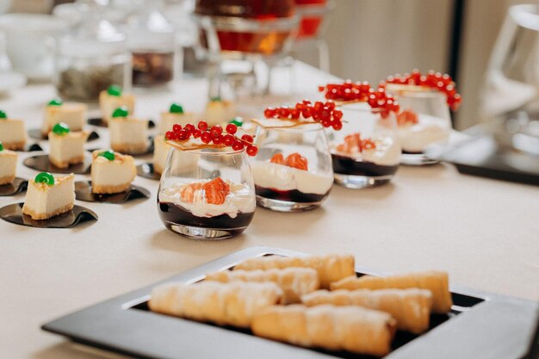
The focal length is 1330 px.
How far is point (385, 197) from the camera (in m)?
1.311
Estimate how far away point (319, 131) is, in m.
1.217
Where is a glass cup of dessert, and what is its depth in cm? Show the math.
Location: (207, 182)
Opposite edges: (205, 238), (207, 124)
Span in pixels = sqrt((207 - 205)^2 + (238 - 124)^2) = 114 px
Actual span ≈ 9.6 cm
Distance from the camera = focal length * actual span / span in pixels = 1330 * 9.6 / 114 = 112.0 cm
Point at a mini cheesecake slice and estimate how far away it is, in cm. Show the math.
Location: (49, 195)
Opposite edges: (22, 210), (74, 182)
Span in pixels = sqrt((74 - 22)^2 + (210 - 182)^2) = 59 px
Actual span ≈ 5.1 cm
Distance from the camera = focal length * actual span / span in pixels = 1330 * 5.1 / 59 = 115.0 cm
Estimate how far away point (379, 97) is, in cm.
132.2
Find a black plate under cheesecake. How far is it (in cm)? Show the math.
Location: (108, 197)
Opposite edges: (75, 192), (151, 194)
Span in pixels = sqrt((151 - 75)^2 + (194 - 192)^2) = 76 px
Actual span ≈ 7.1 cm
Distance from the camera = focal length * actual span / span in pixels = 1330 * 7.1 / 76 = 124.2 cm
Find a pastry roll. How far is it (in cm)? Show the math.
Location: (328, 328)
Opposite edges: (252, 321), (393, 333)
Span in pixels = sqrt((393 - 252)^2 + (333 - 321)^2) = 142 px
Actual span ≈ 9.5 cm
Distance from the camera = focal length * actual span / span in pixels = 1330 * 9.5 / 142 = 89.0 cm
